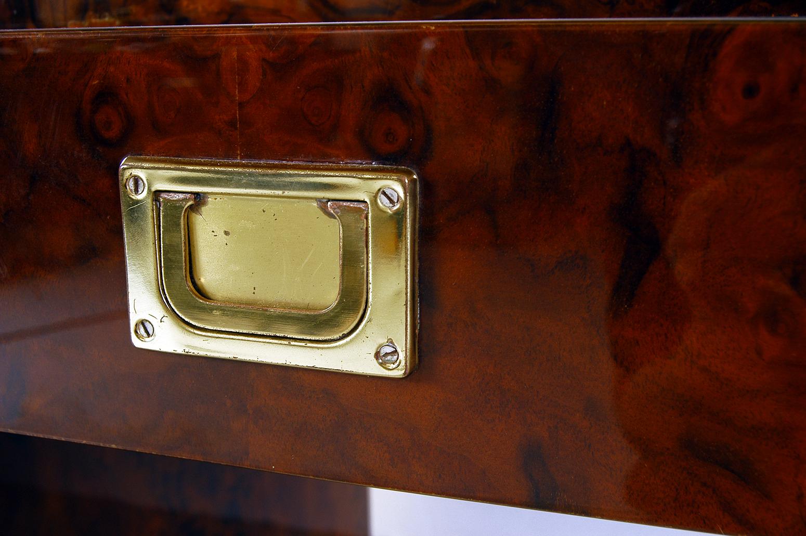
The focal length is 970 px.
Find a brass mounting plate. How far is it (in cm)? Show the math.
Position in the image: (274, 326)
Edges: (127, 238), (414, 287)
Span in pixels = √((414 - 127)² + (287 - 238)²) = 291 px
Actual span ≈ 8.6 cm
Depth = focal length × actual span / span in pixels = 970 × 8.6 / 291 = 28.7 cm
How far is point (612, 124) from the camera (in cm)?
25.6
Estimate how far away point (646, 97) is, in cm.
25.3
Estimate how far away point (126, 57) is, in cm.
28.6
